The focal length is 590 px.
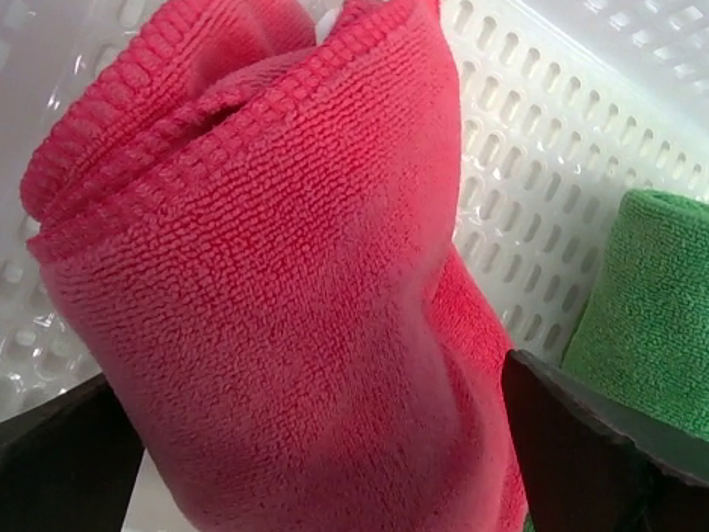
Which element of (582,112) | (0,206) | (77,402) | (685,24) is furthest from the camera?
(582,112)

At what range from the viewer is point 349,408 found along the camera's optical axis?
11.7cm

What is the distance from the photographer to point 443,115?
11.8 cm

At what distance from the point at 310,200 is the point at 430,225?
0.034m

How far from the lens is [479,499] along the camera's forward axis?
0.132m

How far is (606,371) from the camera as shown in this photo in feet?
0.594

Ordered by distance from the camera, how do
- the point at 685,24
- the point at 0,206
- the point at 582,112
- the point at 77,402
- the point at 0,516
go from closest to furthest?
1. the point at 0,516
2. the point at 77,402
3. the point at 0,206
4. the point at 685,24
5. the point at 582,112

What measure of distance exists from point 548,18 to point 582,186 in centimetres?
5.9

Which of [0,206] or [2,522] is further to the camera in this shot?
[0,206]

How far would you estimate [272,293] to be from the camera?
102mm

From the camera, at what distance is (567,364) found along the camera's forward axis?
20.4cm

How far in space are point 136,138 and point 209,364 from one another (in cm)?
3.9

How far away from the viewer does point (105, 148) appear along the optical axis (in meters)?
0.092

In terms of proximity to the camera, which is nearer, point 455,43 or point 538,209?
point 455,43

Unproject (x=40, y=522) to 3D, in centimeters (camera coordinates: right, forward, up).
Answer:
(-4.9, 9.2, -4.0)

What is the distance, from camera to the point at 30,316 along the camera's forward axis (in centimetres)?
16.2

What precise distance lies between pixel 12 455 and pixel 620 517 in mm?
88

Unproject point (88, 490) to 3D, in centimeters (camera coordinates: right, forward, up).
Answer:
(-4.9, 10.9, -4.1)

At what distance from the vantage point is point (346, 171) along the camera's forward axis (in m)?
0.102

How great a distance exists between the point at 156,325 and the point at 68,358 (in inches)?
3.46

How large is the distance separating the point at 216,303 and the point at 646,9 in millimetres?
163

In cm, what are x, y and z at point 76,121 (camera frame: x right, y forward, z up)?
(-4.3, 9.2, 2.3)

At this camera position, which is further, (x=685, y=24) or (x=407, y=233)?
(x=685, y=24)
